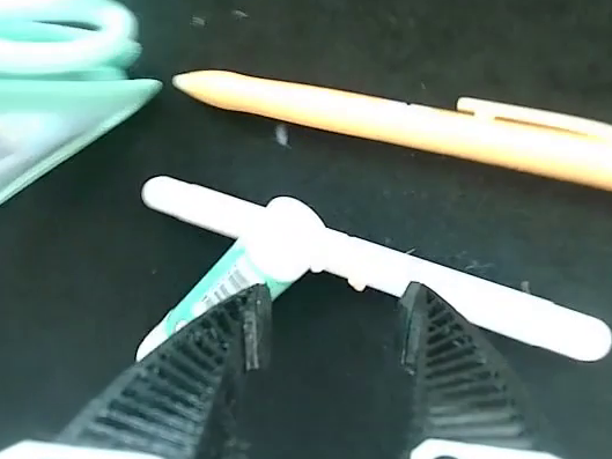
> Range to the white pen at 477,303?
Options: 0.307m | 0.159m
0.159m
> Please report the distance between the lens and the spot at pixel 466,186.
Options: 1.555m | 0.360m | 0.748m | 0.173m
0.173m
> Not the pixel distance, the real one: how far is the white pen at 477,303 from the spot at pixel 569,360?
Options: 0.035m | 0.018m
0.035m
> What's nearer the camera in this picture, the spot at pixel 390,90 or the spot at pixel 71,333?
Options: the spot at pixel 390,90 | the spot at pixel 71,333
the spot at pixel 390,90
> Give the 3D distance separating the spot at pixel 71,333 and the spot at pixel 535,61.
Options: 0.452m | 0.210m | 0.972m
0.210m
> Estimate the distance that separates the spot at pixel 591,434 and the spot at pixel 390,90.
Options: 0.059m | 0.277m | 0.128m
0.128m
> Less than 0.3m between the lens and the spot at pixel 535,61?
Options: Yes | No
Yes
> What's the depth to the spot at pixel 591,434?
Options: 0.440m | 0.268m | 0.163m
0.163m
